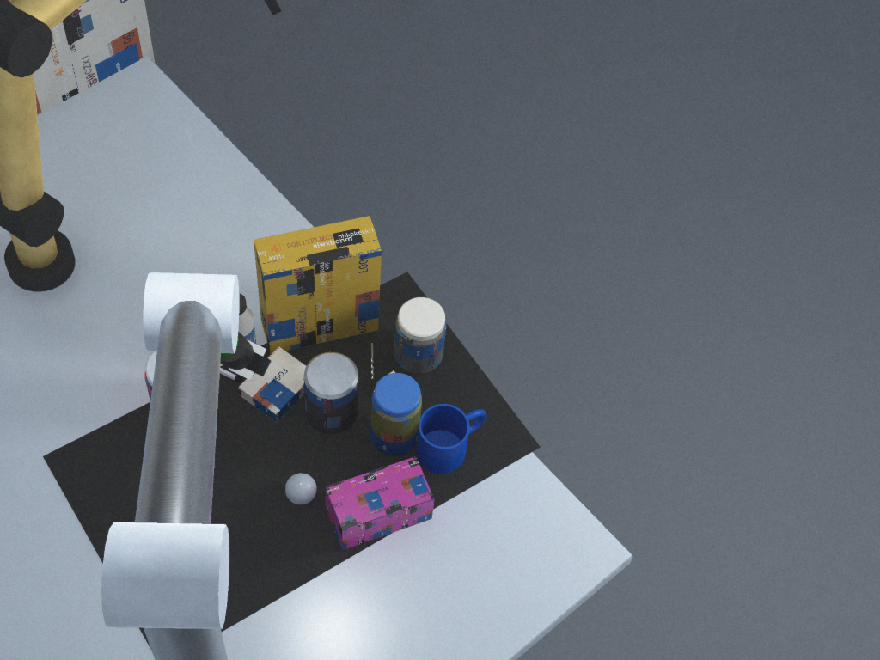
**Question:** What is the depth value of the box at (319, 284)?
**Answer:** 1.87m.

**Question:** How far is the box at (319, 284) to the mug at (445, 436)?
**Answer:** 0.28m.

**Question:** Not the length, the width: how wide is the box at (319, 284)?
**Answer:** 0.17m.

